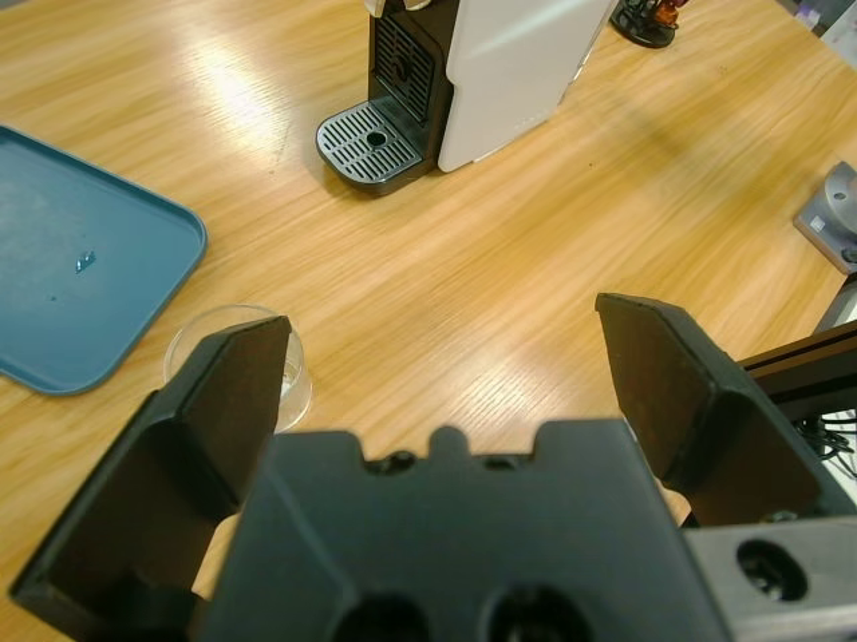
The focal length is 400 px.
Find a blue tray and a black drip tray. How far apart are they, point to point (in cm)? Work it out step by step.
Blue tray: pixel (97, 250), depth ≈ 31.1 cm
Black drip tray: pixel (358, 141), depth ≈ 36.7 cm
Gap in the image plane ≈ 22.7 cm
Depth gap = 36.7 - 31.1 = 5.6 cm
Straight-line distance = √(gap in the image plane² + depth gap²) = √(22.7² + 5.6²) = 23.4 cm
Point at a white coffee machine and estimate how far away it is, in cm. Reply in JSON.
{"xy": [465, 72], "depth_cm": 29.9}
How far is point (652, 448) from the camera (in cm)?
9.0
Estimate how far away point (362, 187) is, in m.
0.359
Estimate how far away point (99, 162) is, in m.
0.338
